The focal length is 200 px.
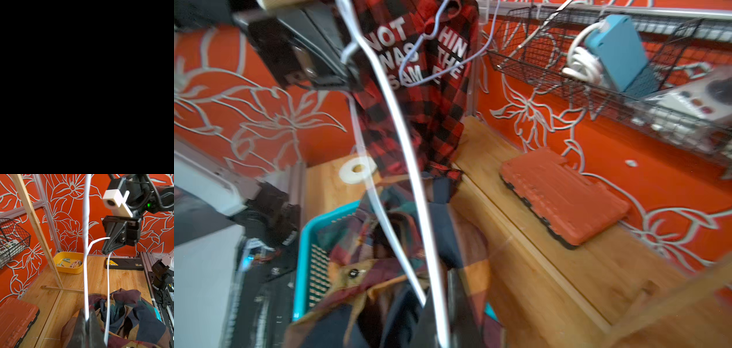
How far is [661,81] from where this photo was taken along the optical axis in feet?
1.133

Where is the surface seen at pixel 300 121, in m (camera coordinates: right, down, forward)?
(-0.489, -0.152, 0.652)

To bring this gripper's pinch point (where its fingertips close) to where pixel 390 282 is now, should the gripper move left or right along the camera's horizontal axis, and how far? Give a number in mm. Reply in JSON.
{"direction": "left", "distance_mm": 80}

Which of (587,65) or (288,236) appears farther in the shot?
(288,236)

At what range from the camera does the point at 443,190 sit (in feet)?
1.407

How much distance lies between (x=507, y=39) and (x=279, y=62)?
66.5 centimetres

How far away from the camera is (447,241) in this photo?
32.0 cm

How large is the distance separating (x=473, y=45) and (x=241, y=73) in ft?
2.090

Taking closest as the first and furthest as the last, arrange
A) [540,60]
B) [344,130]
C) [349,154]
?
[540,60]
[344,130]
[349,154]

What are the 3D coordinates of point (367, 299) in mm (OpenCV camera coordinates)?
(-106, 161, 261)

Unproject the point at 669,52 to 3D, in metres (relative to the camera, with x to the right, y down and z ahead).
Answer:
(0.386, -0.189, 0.338)

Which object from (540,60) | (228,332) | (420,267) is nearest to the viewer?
(420,267)

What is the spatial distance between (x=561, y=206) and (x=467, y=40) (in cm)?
45.7

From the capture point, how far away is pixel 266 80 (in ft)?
1.842

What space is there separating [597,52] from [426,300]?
394 millimetres

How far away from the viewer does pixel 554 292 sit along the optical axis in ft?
1.283

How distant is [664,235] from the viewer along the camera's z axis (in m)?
0.442

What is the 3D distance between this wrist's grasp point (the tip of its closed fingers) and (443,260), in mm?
235

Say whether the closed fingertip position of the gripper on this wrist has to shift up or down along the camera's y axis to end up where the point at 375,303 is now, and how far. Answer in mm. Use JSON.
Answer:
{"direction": "down", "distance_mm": 119}

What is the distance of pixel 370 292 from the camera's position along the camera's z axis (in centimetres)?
26.3

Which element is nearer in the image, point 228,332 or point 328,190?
point 228,332

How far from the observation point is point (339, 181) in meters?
0.644

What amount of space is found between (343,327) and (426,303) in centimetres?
24.9

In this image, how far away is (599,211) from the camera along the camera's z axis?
0.453m

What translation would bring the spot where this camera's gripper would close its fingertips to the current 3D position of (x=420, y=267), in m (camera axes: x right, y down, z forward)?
(-0.040, 0.084, 0.195)

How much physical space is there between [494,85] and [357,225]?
684 millimetres

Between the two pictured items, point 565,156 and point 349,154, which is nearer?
point 565,156
